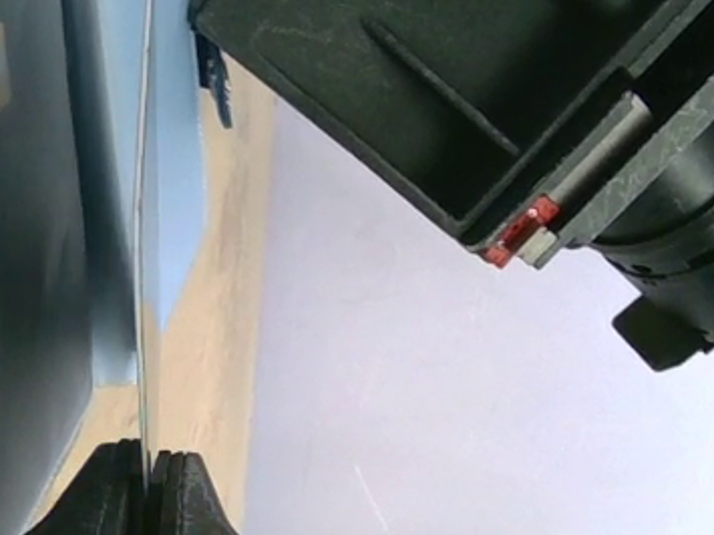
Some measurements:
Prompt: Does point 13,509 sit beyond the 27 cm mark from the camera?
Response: no

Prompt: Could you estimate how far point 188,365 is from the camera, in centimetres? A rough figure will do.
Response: 34

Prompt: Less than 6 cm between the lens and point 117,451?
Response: no

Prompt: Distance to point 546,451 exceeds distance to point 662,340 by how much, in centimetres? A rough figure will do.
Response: 34

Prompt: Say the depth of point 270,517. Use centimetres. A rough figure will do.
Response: 66

